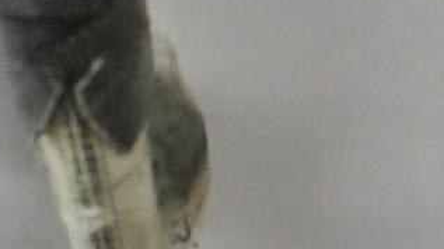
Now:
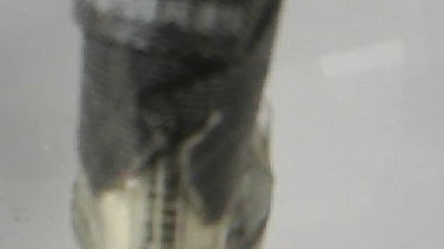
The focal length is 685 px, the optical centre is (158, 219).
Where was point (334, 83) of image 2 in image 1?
out of view
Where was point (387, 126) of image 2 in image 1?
out of view
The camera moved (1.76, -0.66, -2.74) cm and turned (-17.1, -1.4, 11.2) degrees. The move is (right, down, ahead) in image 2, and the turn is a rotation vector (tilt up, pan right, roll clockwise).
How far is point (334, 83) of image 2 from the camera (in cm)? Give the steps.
In image 1: out of view, so can't triangulate
Depth ≈ 17.0 cm
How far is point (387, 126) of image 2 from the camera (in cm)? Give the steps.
In image 1: out of view, so can't triangulate
Depth ≈ 18.4 cm
